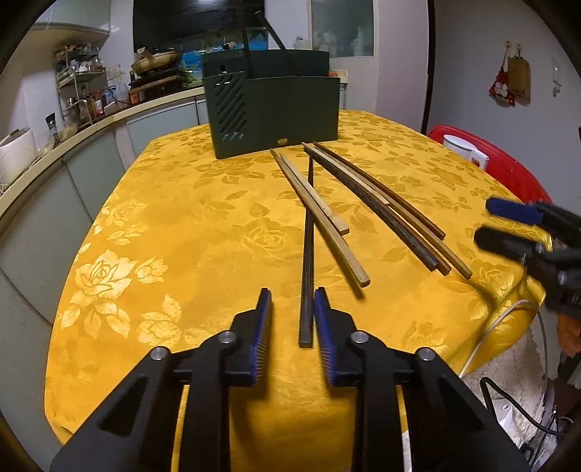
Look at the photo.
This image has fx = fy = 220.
Query: Can you tell me which is farther away, the yellow rose-pattern tablecloth @ (163,218) or the dark green utensil holder @ (276,109)?
[a] the dark green utensil holder
[b] the yellow rose-pattern tablecloth
Result: a
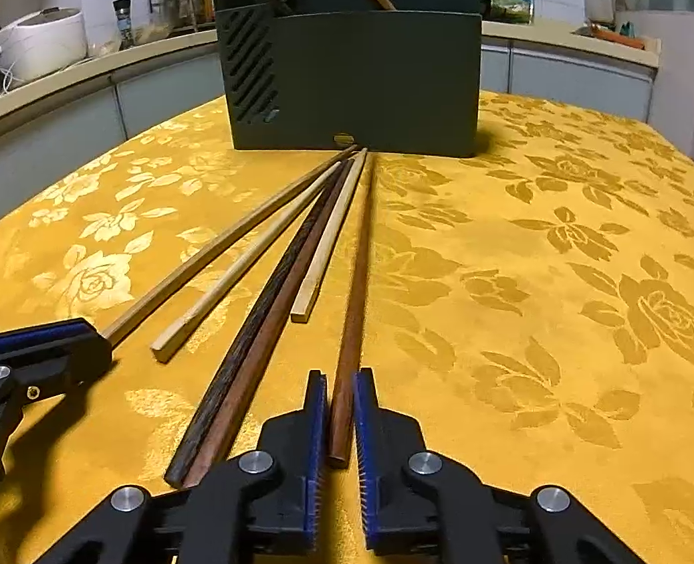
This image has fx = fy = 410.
Query: Can you tell me which is farther away, the kitchen counter @ (43,100) or the rice cooker @ (43,37)?
[a] the rice cooker
[b] the kitchen counter
Result: a
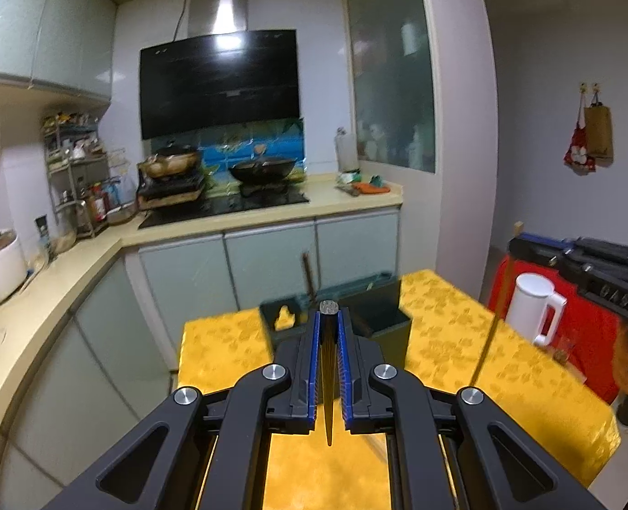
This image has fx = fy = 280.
Query: Can you tell me which is farther away, point (510,352) or point (507,403)?
[a] point (507,403)
[b] point (510,352)
Result: b
